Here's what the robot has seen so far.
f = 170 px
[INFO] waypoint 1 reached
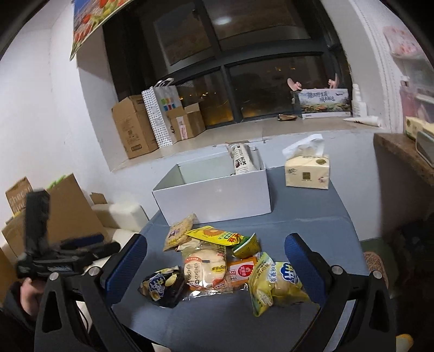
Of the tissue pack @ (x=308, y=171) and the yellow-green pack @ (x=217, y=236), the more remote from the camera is the tissue pack.
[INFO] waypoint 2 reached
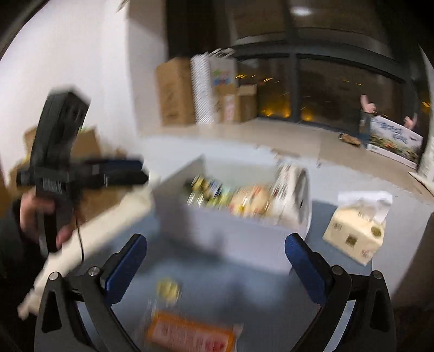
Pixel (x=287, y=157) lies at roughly 43 centimetres from the camera.
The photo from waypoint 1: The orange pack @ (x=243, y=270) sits 26 centimetres from the camera.
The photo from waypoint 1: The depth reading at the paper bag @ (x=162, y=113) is 92 centimetres.
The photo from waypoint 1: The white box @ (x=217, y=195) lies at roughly 39 centimetres from the camera.
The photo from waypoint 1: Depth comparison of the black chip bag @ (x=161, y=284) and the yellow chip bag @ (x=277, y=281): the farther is the black chip bag.
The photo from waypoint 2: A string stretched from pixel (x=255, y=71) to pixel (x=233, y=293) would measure 109 centimetres.
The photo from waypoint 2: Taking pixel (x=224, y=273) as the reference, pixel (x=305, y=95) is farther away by 45 centimetres.
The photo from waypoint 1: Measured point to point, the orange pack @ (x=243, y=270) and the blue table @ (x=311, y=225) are 18 centimetres apart.
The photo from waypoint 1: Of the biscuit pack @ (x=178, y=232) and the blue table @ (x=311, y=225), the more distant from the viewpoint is the biscuit pack.
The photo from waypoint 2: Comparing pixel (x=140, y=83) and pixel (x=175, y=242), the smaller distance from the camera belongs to pixel (x=175, y=242).
